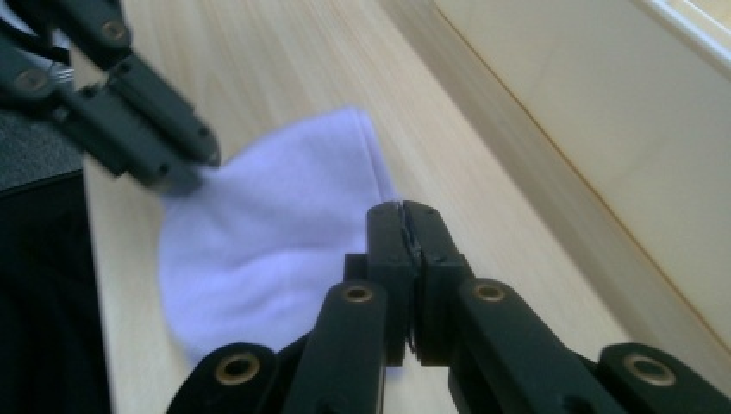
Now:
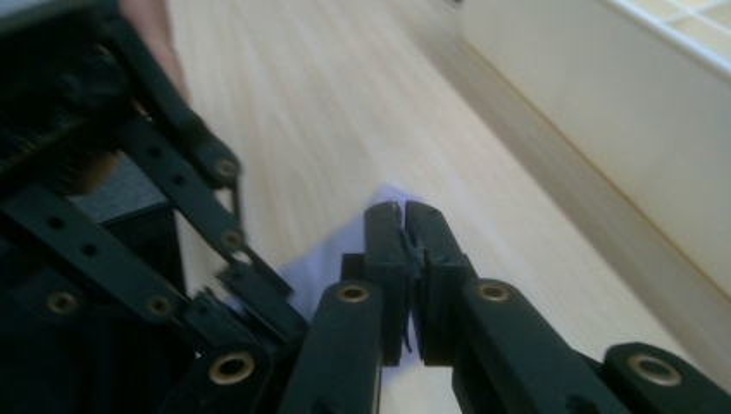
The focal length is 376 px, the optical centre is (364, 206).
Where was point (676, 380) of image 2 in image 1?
on the gripper
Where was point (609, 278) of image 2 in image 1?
[575, 278]
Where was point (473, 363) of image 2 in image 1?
on the gripper
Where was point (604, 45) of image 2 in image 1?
[595, 24]
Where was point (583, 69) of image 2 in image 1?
[567, 50]
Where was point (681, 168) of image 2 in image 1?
[661, 168]
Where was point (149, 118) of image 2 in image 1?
moved
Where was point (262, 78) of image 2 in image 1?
[201, 30]
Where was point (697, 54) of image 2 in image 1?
[702, 44]
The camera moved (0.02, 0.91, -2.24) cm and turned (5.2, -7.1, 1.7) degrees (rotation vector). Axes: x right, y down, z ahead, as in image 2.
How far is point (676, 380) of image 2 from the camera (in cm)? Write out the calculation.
Match in image 1: it moves with the camera, so can't triangulate
Depth by eye ≈ 4.8 cm
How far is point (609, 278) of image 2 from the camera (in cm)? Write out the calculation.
Match in image 1: (575, 278)
Lens distortion: small
With the camera's turn undone = (575, 278) rotated by (-5.2, 7.1, -1.7) degrees = (650, 314)
Parallax in x = 650 − 609 = 41 px
Pixels from centre = 650 − 364 = 286 px
Depth = (focal length × move right − pixels from centre × move ahead) / parallax = (376 × 0.02 − 286 × (-2.24)) / 41 = (7.52 − (-640.64)) / 41 = 648.16 / 41 = 15.8 cm
